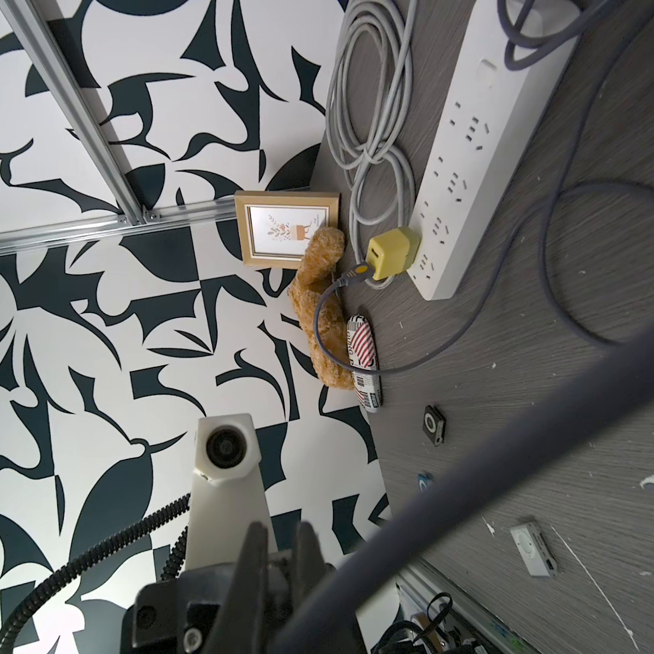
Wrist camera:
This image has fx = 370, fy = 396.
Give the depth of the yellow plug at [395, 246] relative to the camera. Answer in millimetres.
about 362mm
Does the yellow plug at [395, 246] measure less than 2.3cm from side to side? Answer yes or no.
no
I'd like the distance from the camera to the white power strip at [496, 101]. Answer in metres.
about 0.250m
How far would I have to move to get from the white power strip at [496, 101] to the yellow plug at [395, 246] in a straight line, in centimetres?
about 13.6cm
